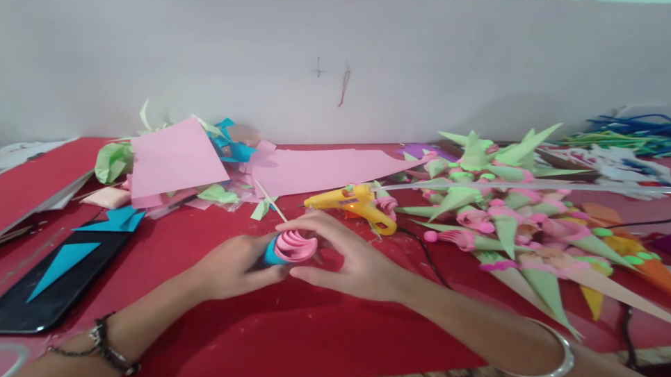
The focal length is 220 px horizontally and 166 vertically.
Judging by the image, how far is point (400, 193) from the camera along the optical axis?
471mm

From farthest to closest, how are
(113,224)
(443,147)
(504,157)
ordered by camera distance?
1. (443,147)
2. (504,157)
3. (113,224)

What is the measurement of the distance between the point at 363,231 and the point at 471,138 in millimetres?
252

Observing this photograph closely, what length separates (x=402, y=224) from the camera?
1.251 feet

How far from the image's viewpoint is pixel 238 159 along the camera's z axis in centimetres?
42.9

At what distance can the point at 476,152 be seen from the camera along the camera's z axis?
40.5cm

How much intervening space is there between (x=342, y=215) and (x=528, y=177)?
28.5 centimetres

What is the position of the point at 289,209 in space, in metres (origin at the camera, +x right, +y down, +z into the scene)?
(-0.077, 0.046, 0.362)

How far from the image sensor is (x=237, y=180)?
15.92 inches

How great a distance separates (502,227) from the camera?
0.334 metres

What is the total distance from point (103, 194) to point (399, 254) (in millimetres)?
474

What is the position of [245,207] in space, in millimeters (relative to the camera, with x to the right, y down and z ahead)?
(-149, 43, 348)

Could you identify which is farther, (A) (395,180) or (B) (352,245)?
(A) (395,180)

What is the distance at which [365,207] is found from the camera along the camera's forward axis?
0.316 metres

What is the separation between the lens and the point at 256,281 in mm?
193

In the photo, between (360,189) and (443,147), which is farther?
(443,147)

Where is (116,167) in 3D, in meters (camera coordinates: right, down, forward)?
(-0.396, -0.048, 0.317)

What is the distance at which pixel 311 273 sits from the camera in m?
0.187

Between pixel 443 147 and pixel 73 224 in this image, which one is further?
pixel 443 147

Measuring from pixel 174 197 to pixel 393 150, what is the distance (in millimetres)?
558

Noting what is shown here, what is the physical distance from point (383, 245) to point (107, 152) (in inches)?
19.55

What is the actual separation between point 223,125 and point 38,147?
45.0cm

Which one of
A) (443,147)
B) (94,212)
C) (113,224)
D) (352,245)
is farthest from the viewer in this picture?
(443,147)
